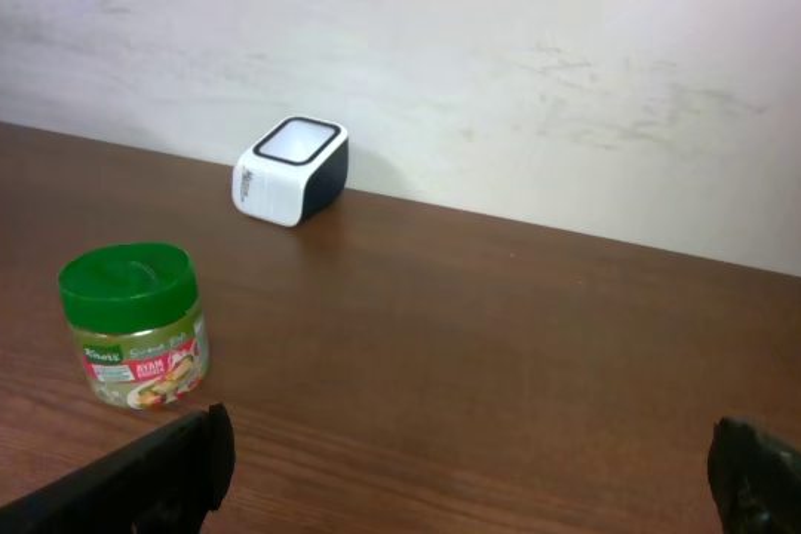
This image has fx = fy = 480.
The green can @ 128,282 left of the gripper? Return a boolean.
true

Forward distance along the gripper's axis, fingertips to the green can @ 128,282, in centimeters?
16.6 cm

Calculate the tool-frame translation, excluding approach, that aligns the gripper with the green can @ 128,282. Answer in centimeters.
left: 18.6 cm, down: 4.8 cm

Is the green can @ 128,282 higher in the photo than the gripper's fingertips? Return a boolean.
true

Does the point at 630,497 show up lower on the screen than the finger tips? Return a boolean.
true

